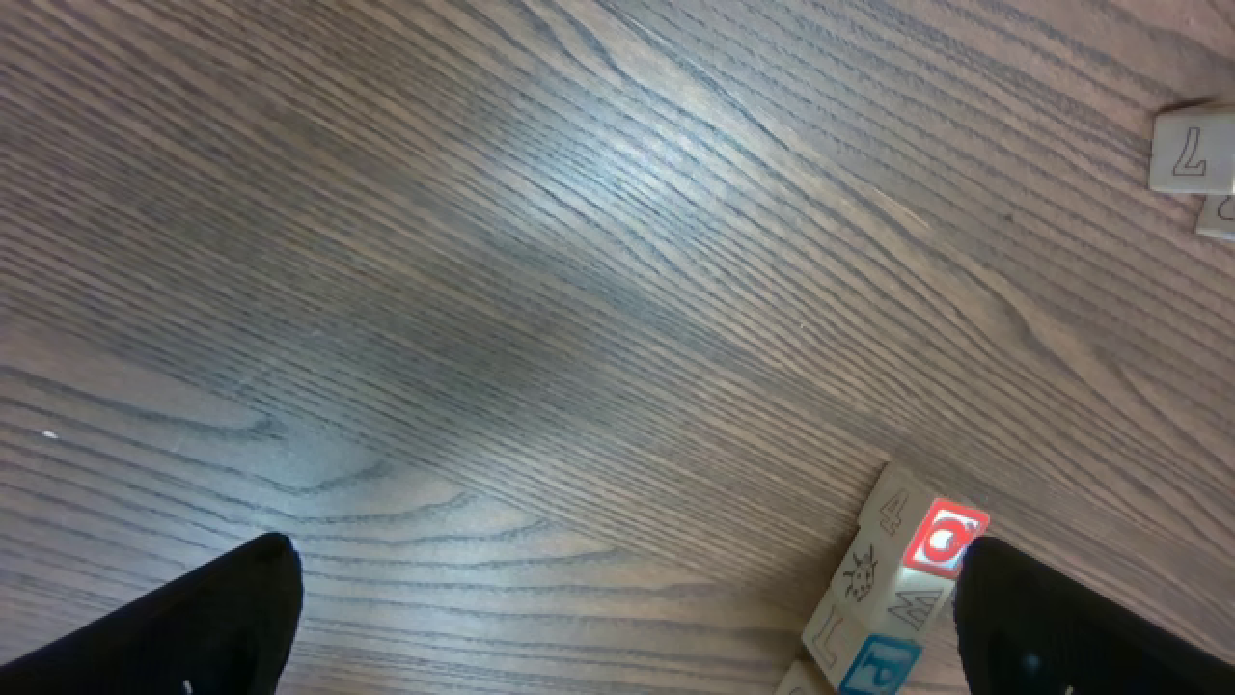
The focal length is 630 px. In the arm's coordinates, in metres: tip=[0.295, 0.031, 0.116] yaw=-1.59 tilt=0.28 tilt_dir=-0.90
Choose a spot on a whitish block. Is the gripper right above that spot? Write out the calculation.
Whitish block: pixel (1193, 132)
Spot straight below the gripper: (536, 347)
Gap right in the picture ≈ 0.241 m
Gap up in the picture ≈ 0.076 m
Picture right, in the arm's axes = (cos(yaw), sin(yaw)) = (cos(-1.59), sin(-1.59)) = (-0.019, -1.000)
Picture up, in the arm's axes = (-sin(yaw), cos(yaw)) = (1.000, -0.019)
Move = gap right × picture right + gap up × picture up = 0.241 × (-0.019, -1.000) + 0.076 × (1.000, -0.019) = (0.071, -0.242) m
New position = tip + move = (0.295, 0.031) + (0.071, -0.242) = (0.366, -0.211) m
Distance to move = √(0.071² + (-0.242)²) = 0.252 m
Lined up (within 0.02 m)? 0.252 ≥ 0.02, so no
